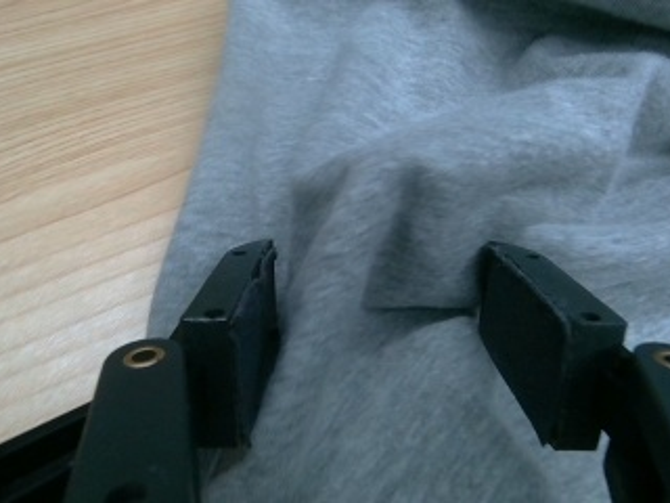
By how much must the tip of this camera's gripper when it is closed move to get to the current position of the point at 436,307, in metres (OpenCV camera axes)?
(0.011, 0.005, -0.017)

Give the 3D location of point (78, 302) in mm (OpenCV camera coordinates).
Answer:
(-62, 12, 109)

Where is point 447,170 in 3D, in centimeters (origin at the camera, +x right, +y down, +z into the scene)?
(2.1, -1.5, 8.6)

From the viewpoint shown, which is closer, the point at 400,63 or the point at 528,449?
the point at 528,449

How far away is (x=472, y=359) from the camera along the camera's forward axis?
0.092 m

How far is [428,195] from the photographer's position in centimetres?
8.8

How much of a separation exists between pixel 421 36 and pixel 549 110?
0.060 m

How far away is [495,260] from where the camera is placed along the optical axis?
8.8cm

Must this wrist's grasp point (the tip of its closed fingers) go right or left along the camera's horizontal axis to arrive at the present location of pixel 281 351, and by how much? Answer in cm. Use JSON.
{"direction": "left", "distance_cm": 2.0}

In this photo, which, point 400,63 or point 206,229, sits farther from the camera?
point 400,63

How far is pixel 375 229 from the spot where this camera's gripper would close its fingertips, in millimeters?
26

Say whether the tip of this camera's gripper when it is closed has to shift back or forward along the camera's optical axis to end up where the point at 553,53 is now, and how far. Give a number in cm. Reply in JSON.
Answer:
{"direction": "forward", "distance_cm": 1.9}

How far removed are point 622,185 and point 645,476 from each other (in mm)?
83

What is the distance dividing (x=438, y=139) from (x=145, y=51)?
11.4 cm

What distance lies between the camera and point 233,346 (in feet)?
0.222

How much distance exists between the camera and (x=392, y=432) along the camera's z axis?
0.276 feet

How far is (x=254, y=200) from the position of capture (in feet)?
0.354

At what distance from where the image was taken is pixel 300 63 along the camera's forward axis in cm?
14.2

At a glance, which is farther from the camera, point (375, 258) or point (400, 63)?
point (400, 63)

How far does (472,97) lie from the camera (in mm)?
130

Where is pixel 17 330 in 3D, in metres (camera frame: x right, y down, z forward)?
(-0.074, 0.018, 0.104)

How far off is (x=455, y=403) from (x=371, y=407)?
16 mm

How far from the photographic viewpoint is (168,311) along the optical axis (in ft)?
0.305

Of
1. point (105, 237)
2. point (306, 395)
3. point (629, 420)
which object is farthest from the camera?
point (105, 237)

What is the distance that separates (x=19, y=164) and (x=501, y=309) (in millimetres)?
131

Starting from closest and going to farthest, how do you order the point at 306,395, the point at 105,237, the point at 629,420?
the point at 629,420 → the point at 306,395 → the point at 105,237

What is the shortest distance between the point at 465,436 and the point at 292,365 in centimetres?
3.5
